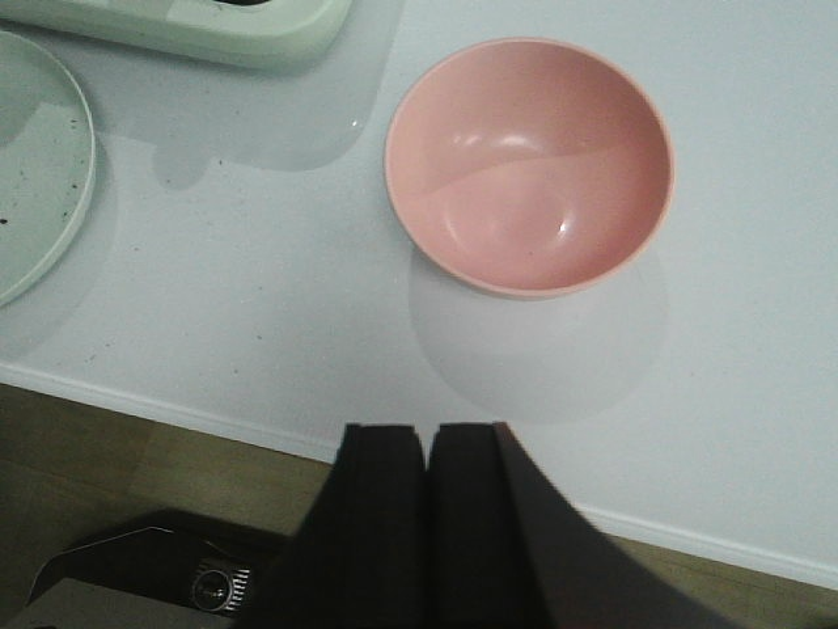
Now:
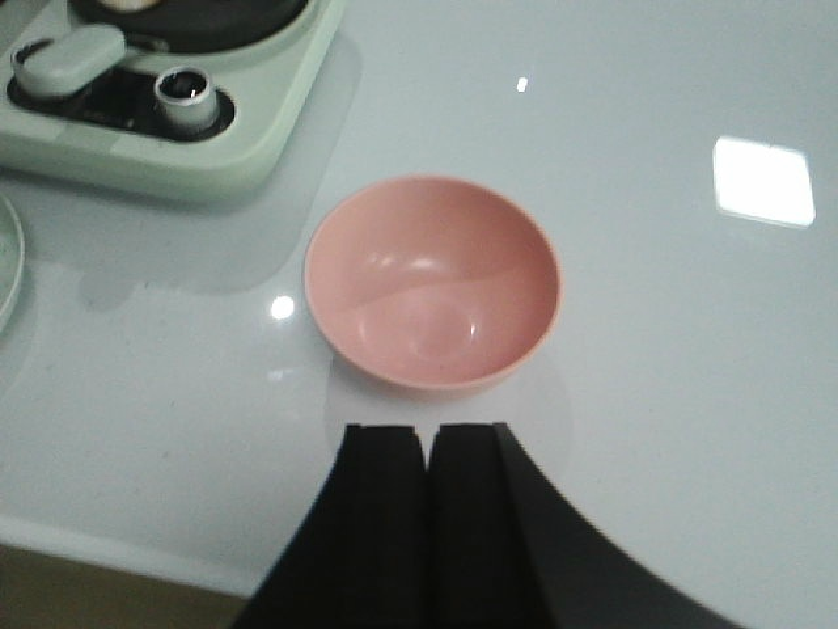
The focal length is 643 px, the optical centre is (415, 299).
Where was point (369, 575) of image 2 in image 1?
on the gripper
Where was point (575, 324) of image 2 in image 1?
[680, 205]
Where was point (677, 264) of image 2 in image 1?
[807, 129]
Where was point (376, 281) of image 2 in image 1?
[460, 159]
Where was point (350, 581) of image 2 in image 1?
on the gripper
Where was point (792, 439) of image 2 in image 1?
out of view
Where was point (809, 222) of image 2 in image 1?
out of view
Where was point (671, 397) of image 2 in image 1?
[780, 289]
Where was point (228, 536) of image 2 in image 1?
[320, 422]
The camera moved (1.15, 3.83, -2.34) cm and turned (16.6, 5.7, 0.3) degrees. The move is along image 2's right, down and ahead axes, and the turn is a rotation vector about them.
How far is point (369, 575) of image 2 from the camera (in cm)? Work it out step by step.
Same point in image 1: it moves with the camera, so can't triangulate
Estimated depth ≈ 7.4 cm
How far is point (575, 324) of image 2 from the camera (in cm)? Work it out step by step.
Same point in image 1: (680, 205)
Lens distortion: small
With the camera's turn undone = (680, 205) rotated by (-16.6, -5.7, -0.3) degrees = (607, 392)
Shift in y = 392 - 324 = 68 px
Pixels from centre = 392 - 299 = 93 px
Depth = (focal length · move down - pixels from centre · move ahead) / shift = (643 · 3.83 - 93 · (-2.34)) / 68 = (2462.69 - (-217.62)) / 68 = 2680.31 / 68 = 39.4 cm
